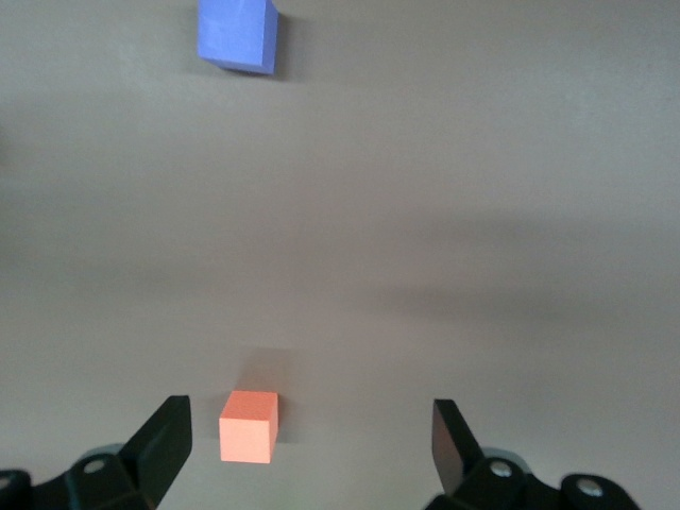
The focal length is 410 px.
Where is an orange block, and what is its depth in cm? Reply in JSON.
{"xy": [250, 427], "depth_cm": 49.3}
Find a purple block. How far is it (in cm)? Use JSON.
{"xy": [239, 35], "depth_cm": 36.8}
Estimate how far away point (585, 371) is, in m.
0.53
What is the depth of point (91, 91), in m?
0.44
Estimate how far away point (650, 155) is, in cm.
44.9
